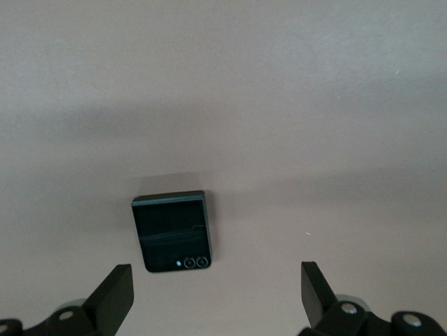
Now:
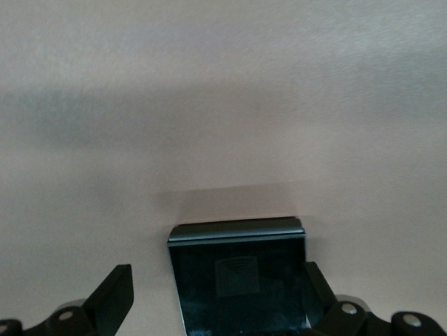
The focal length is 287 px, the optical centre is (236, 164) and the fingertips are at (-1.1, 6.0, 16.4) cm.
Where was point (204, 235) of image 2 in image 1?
[150, 200]
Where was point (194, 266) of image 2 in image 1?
[146, 218]
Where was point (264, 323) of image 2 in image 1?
[186, 249]
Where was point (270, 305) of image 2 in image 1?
[189, 239]
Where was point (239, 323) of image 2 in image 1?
[173, 250]
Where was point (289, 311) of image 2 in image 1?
[199, 242]
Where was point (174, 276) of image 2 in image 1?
[135, 224]
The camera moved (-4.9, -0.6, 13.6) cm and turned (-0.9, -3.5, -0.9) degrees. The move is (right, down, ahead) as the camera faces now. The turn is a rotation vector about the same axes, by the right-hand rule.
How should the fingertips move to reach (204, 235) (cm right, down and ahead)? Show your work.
Same point in image 1: (150, 200)
Lens distortion: small
Corrected for the turn = (150, 200) rotated by (0.9, 3.5, 0.9) degrees = (168, 194)
Disparity in y = 194 − 235 = -41 px
Pixels from centre = 194 − 164 = 30 px
Depth = (focal length × move down − pixels from centre × move ahead) / disparity = (287 × (-0.6) − 30 × 13.6) / (-41) = (-172.2 − 408) / (-41) = -580.2 / (-41) = 14.2 cm
Right of the camera = (x − centre x) × depth / focal length = (204 − 236) × 14.2 / 287 = -1.6 cm
Down from the camera = (y − centre y) × depth / focal length = (235 − 164) × 14.2 / 287 = 3.5 cm
Offset = (right, down, depth) − fingertips = (-1.6, 3.5, 14.2) − (-1.1, 6.0, 16.4) = (-0.5, -2.5, -2.2) cm
Would closing now pinch that exact spot? no
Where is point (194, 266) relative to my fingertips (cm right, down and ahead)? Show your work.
Same point in image 1: (146, 218)
Lens distortion: small
Corrected for the turn = (146, 218) rotated by (0.9, 3.5, 0.9) degrees = (164, 211)
Disparity in y = 211 − 266 = -55 px
Pixels from centre = 211 − 164 = 47 px
Depth = (focal length × move down − pixels from centre × move ahead) / disparity = (287 × (-0.6) − 47 × 13.6) / (-55) = (-172.2 − 639.2) / (-55) = -811.4 / (-55) = 14.8 cm
Right of the camera = (x − centre x) × depth / focal length = (194 − 236) × 14.8 / 287 = -2.2 cm
Down from the camera = (y − centre y) × depth / focal length = (266 − 164) × 14.8 / 287 = 5.3 cm
Offset = (right, down, depth) − fingertips = (-2.2, 5.3, 14.8) − (-1.1, 6.0, 16.4) = (-1.1, -0.7, -1.6) cm
Would closing now pinch that exact spot? yes
